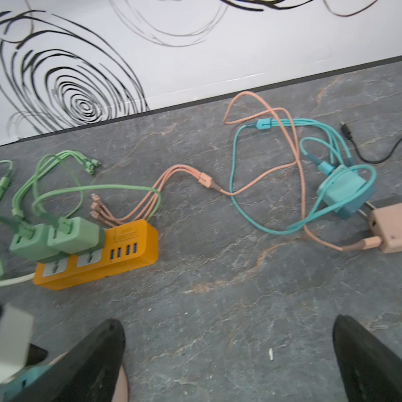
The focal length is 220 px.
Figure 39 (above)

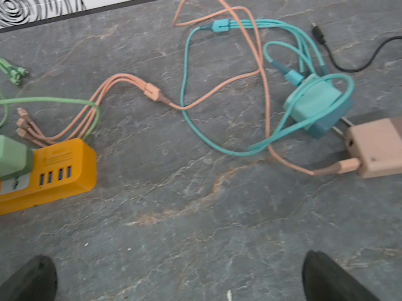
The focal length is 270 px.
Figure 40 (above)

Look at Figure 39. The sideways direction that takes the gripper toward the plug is right.
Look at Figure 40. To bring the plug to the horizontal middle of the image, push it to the left.
